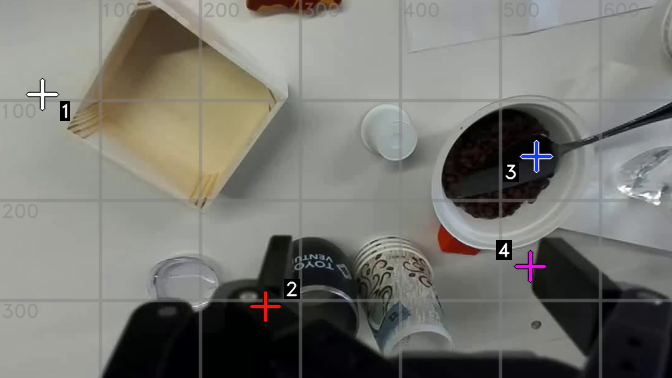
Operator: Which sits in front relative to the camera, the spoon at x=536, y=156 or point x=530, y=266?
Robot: That would be the spoon at x=536, y=156.
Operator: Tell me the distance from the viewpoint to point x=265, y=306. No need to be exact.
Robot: Its depth is about 110mm.
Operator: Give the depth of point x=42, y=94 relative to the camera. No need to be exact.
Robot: The depth is 408mm.
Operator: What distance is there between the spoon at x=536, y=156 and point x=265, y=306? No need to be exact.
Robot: The distance is about 410mm.
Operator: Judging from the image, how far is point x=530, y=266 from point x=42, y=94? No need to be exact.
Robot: ~545mm
